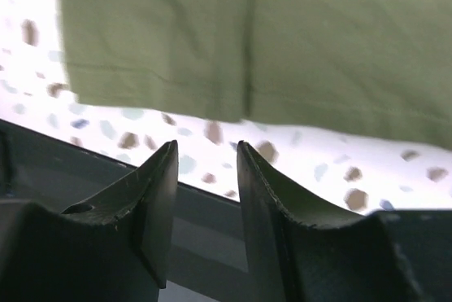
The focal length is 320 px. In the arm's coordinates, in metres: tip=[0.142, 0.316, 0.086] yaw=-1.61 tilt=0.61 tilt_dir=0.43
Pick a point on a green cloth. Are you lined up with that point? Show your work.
Green cloth: pixel (319, 19)
Where the gripper would land if lowered vertically: (242, 101)
Error right in the image ~ 0.045 m
Error up in the image ~ 0.056 m
Image right, in the arm's axes = (cos(yaw), sin(yaw)) = (cos(-1.61), sin(-1.61)) = (-0.039, -0.999)
Image up, in the arm's axes = (-sin(yaw), cos(yaw)) = (0.999, -0.039)
Move = error right * image right + error up * image up = 0.045 * (-0.039, -0.999) + 0.056 * (0.999, -0.039) = (0.054, -0.047) m
Target = tip + move = (0.142, 0.316) + (0.054, -0.047) = (0.196, 0.269) m
Length of the move = sqrt(0.054**2 + (-0.047)**2) = 0.072 m
Lined up (within 0.02 m)? 0.072 >= 0.02, so no
